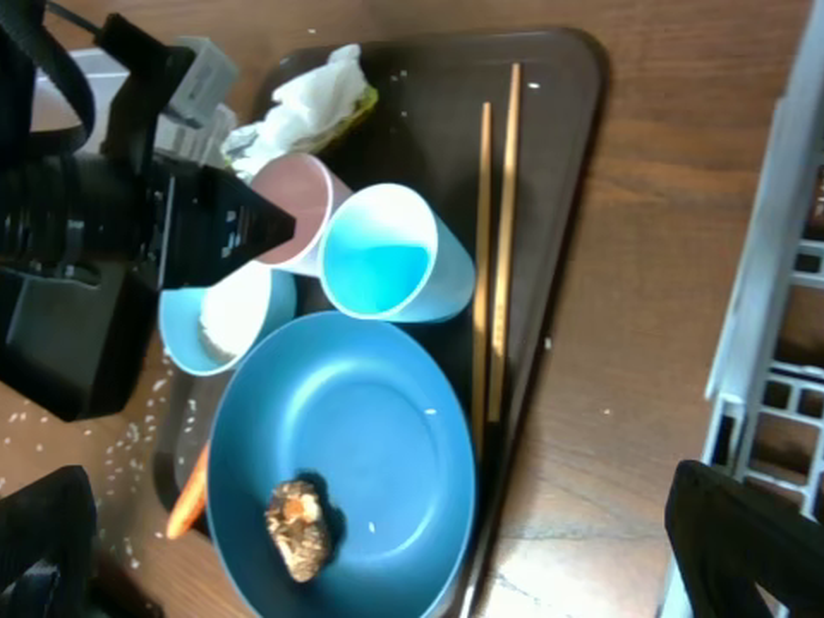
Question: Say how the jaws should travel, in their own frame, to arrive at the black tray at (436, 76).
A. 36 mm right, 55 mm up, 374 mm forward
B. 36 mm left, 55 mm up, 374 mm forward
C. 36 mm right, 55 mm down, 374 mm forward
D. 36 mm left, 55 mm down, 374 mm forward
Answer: A

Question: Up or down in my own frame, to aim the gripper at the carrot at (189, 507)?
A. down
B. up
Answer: A

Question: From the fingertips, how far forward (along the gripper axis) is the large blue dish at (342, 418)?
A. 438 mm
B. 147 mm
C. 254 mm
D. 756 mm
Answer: C

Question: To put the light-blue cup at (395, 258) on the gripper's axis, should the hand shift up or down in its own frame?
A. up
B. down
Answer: B

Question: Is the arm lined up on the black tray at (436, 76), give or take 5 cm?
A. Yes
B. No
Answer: B

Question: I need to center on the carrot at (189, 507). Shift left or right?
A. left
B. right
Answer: A

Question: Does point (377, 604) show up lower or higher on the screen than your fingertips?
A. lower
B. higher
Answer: A

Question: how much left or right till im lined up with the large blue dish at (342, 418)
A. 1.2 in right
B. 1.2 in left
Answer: B

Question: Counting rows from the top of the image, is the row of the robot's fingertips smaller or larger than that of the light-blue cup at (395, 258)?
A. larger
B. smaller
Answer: A

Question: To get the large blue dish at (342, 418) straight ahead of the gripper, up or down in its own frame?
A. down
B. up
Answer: A

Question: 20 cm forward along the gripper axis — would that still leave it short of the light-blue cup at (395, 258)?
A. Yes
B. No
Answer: A

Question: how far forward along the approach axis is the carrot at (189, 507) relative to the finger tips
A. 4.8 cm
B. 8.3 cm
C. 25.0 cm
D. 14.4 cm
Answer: C

